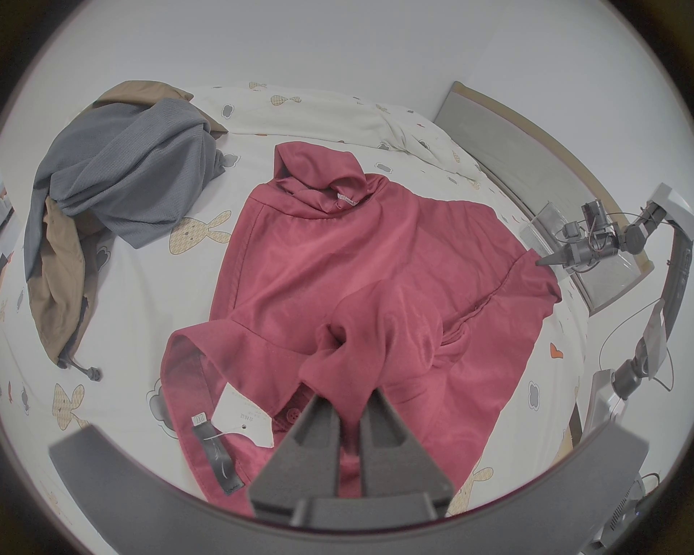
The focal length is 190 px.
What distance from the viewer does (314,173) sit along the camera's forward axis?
0.694 feet

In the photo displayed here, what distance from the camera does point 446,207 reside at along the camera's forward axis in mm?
359

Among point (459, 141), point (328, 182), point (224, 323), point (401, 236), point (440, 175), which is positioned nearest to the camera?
point (224, 323)

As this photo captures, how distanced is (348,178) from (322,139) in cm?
32.0

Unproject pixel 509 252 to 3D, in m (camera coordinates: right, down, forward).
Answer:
(0.354, -0.056, 0.325)

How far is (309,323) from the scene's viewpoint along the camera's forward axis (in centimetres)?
15.4

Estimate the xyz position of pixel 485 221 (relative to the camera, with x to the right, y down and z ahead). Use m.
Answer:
(0.342, -0.141, 0.385)

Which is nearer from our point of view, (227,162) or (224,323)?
(224,323)

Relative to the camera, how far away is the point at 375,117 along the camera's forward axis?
16.78 inches

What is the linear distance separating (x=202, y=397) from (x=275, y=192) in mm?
216

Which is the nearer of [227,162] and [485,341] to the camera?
[485,341]

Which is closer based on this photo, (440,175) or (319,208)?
(319,208)

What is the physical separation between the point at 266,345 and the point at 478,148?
1342mm

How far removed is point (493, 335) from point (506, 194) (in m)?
1.01

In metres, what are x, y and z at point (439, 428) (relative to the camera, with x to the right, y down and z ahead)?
(0.076, 0.124, 0.119)

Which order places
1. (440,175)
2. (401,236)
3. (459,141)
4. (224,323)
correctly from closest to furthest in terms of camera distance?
(224,323) → (401,236) → (440,175) → (459,141)

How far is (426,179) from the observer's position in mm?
437

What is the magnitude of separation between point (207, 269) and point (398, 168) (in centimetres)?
46.1

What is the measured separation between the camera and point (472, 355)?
0.573 ft

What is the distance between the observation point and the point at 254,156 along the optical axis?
289 millimetres

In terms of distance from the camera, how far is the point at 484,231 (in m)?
0.35

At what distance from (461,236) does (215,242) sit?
37.9cm

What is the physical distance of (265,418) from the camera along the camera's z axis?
0.10 meters
